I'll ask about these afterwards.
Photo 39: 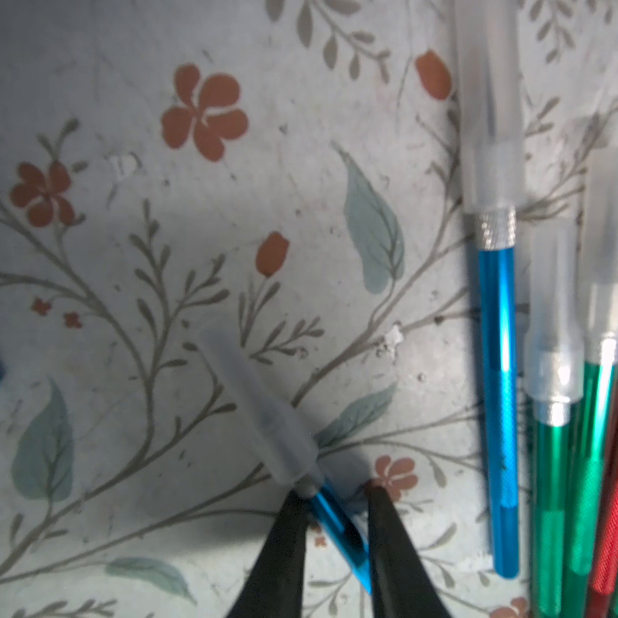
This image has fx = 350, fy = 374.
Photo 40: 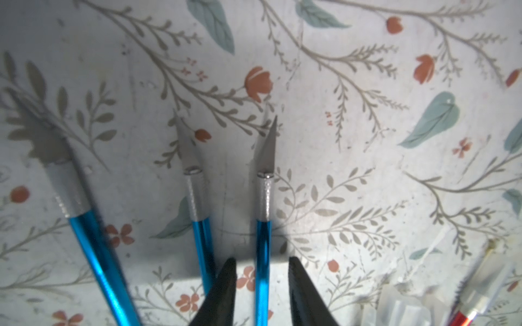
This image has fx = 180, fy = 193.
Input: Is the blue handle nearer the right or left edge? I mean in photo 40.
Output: left
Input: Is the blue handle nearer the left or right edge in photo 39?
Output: right
